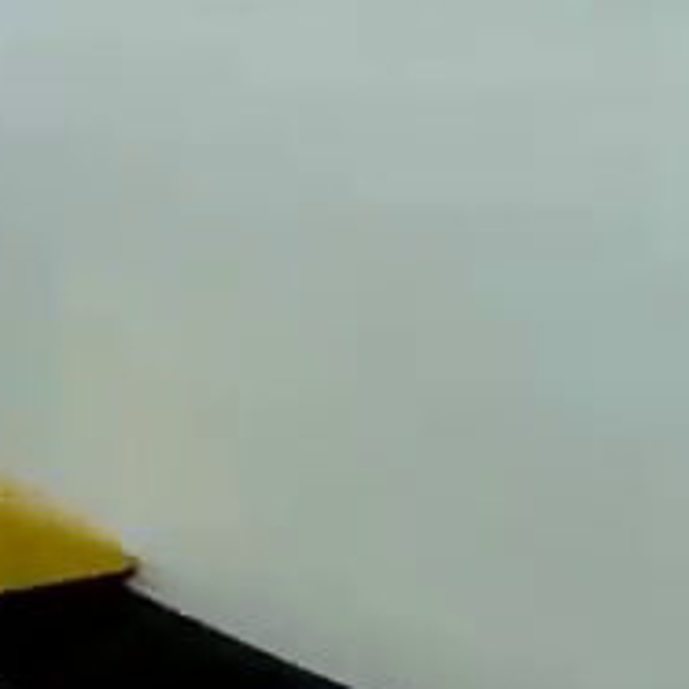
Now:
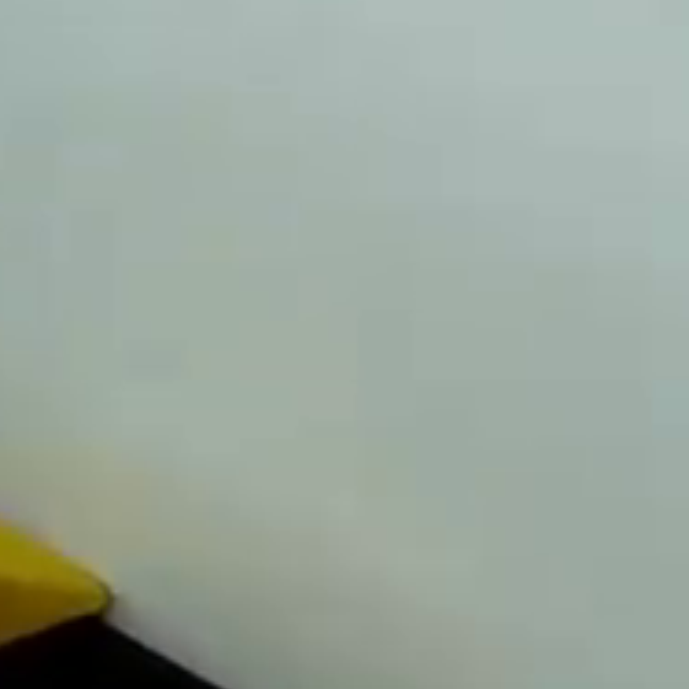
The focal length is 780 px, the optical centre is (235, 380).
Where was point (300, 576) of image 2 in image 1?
[310, 535]
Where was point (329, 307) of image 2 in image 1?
[297, 295]
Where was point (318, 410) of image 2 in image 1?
[302, 383]
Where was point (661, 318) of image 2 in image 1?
[588, 240]
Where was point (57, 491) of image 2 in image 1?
[105, 495]
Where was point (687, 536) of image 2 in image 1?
[665, 439]
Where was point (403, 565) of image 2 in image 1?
[397, 510]
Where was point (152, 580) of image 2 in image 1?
[189, 560]
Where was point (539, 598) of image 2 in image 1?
[531, 524]
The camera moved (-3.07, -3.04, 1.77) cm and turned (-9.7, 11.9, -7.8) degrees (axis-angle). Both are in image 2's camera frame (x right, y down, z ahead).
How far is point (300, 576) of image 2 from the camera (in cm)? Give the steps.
In image 1: (310, 535)
Lens distortion: small
Without the rotation = (310, 535) rotated by (9.7, -11.9, 7.8) degrees = (135, 399)
Disparity in y = 399 - 576 = -177 px
Pixels from centre = 399 - 380 = 19 px
Depth = (focal length * move down - pixels from centre * move ahead) / disparity = (780 * (-3.04) - 19 * 1.77) / (-177) = (-2371.2 - 33.63) / (-177) = -2404.83 / (-177) = 13.6 cm
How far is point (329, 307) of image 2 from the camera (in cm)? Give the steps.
In image 1: (297, 295)
Lens distortion: small
Without the rotation = (297, 295) rotated by (9.7, -11.9, 7.8) degrees = (155, 155)
Disparity in x = 155 - 329 = -174 px
Pixels from centre = 155 - 235 = -80 px
Depth = (focal length * move right - pixels from centre * move ahead) / disparity = (780 * (-3.07) - (-80) * 1.77) / (-174) = (-2394.6 - (-141.6)) / (-174) = -2253 / (-174) = 12.9 cm
